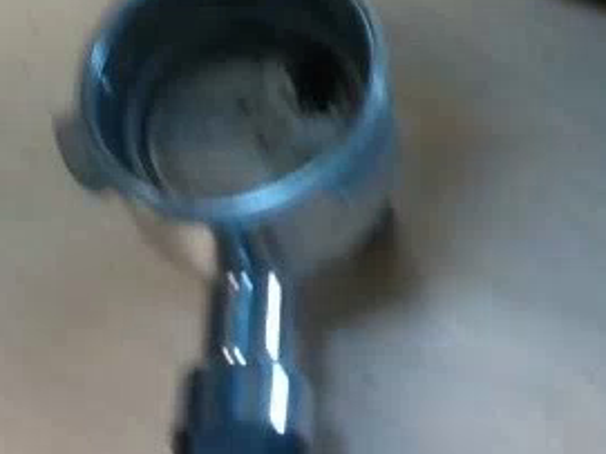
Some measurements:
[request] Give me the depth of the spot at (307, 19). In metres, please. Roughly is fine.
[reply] 0.27 m
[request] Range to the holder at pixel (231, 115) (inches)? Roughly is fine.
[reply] 11 in
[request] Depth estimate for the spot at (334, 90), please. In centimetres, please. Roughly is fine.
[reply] 27 cm
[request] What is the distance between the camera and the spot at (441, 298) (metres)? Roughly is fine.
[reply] 0.29 m
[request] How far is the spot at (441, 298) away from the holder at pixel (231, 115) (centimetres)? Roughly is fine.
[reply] 6 cm
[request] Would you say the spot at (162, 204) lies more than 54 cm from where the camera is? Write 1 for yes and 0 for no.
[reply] 0
